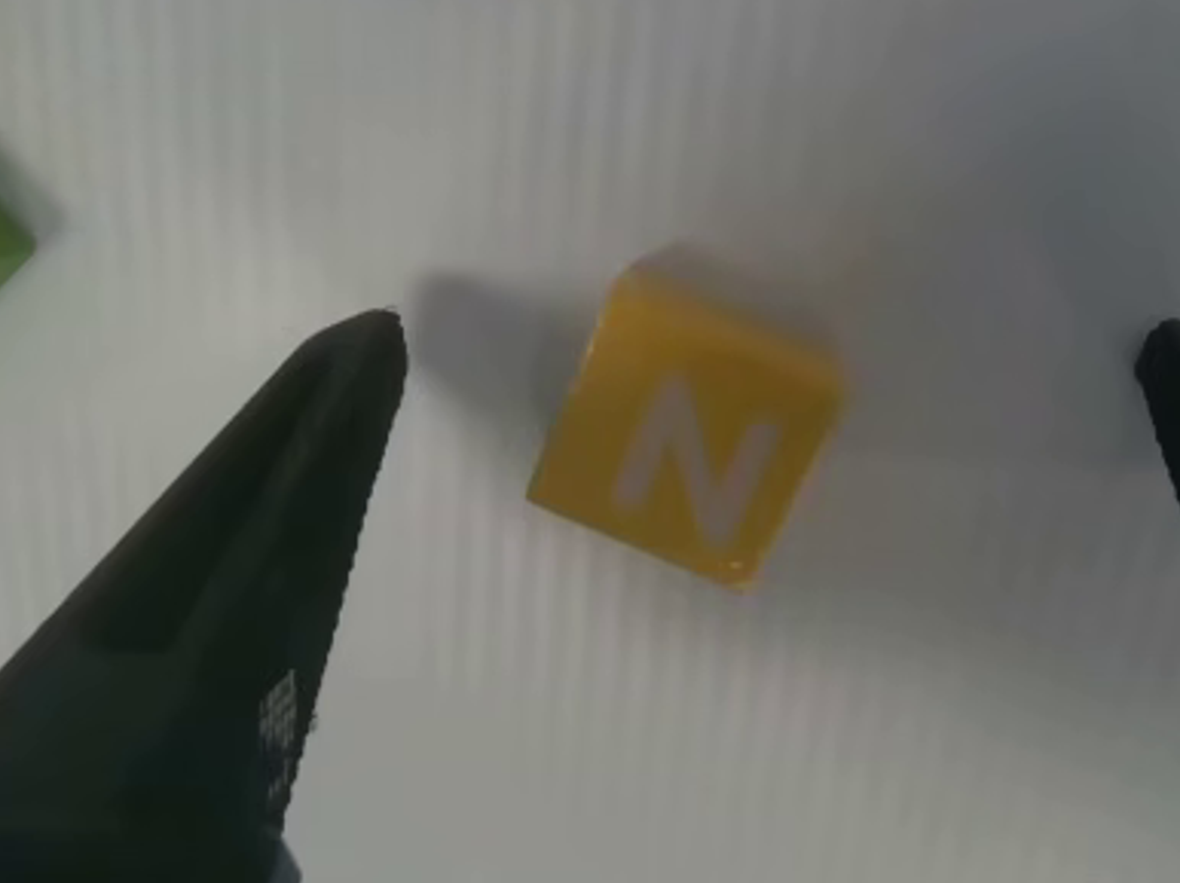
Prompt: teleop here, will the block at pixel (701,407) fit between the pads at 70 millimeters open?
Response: Yes

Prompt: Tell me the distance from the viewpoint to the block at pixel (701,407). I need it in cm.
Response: About 11.5 centimeters from the camera.

